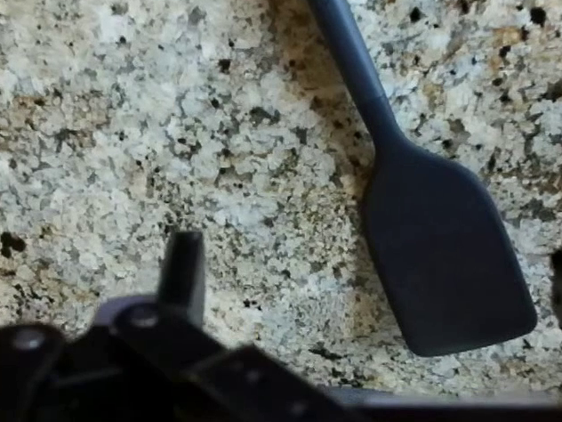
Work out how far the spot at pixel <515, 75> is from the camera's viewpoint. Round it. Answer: Around 16 in.
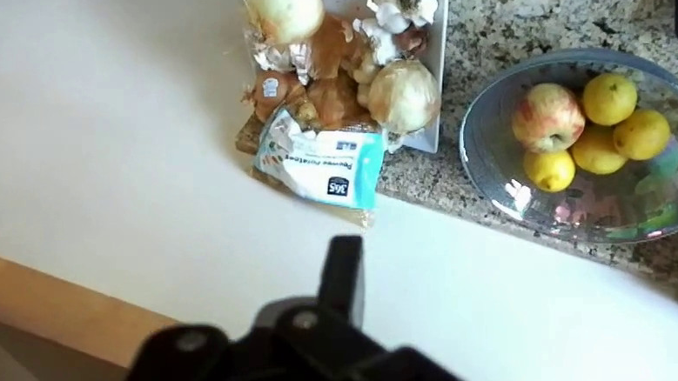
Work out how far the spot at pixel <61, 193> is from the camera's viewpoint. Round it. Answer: Around 36 in.
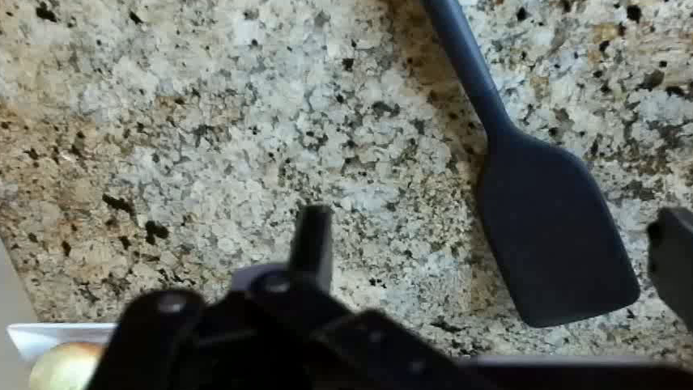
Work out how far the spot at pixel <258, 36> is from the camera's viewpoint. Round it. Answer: Around 18 in.
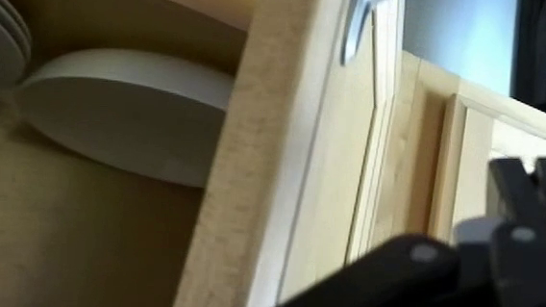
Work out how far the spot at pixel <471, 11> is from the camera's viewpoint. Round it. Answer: Around 40 in.
